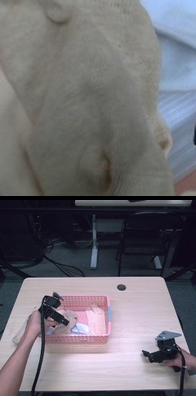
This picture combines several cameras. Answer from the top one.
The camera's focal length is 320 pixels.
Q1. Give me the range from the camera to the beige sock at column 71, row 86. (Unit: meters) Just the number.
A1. 0.128

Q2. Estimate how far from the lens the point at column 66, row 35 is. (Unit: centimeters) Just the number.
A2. 13.8

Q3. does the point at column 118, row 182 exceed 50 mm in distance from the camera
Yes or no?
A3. Yes

